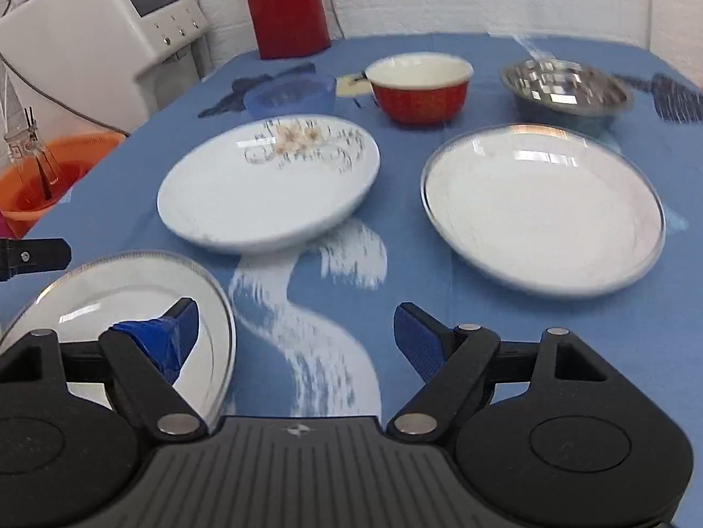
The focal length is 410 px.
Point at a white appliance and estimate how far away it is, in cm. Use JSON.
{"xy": [101, 21], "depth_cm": 62.0}
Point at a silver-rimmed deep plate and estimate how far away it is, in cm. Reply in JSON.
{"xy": [542, 207], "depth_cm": 25.4}
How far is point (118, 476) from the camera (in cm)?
4.1
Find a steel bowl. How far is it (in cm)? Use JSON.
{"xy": [566, 86], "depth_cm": 35.7}
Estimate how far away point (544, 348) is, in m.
0.076
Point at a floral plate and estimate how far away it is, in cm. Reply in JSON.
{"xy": [268, 178], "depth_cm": 36.1}
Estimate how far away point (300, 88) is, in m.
0.461
